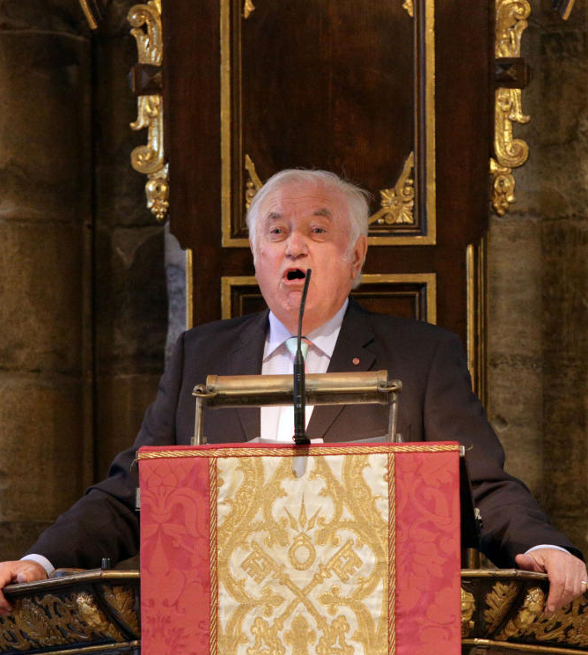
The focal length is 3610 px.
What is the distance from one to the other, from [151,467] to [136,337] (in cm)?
505

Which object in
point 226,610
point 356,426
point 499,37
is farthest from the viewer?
point 499,37

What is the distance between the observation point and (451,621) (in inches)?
270

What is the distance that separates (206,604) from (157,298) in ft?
17.0

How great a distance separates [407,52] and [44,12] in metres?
1.74

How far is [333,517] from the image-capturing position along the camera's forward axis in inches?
270

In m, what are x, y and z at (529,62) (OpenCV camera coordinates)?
(0.76, -0.86, 11.72)

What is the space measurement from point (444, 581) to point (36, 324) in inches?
189

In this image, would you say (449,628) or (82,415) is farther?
(82,415)

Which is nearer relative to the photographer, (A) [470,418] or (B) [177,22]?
(A) [470,418]

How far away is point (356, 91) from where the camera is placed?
1026 centimetres

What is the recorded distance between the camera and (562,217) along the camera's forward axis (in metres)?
11.9

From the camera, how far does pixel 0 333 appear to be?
37.3ft

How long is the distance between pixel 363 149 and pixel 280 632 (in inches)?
143

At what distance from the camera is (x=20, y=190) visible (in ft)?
37.6

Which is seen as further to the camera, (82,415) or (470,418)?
(82,415)

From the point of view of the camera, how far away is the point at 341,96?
10260mm

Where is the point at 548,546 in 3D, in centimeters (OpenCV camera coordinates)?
(54, 46, 760)

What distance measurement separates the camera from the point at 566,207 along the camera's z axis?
11.9 meters

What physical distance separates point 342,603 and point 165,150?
365 cm

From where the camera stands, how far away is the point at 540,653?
7.48m

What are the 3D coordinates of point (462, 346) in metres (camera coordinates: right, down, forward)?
(0.46, 0.05, 9.79)

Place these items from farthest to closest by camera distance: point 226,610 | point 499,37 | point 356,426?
point 499,37
point 356,426
point 226,610
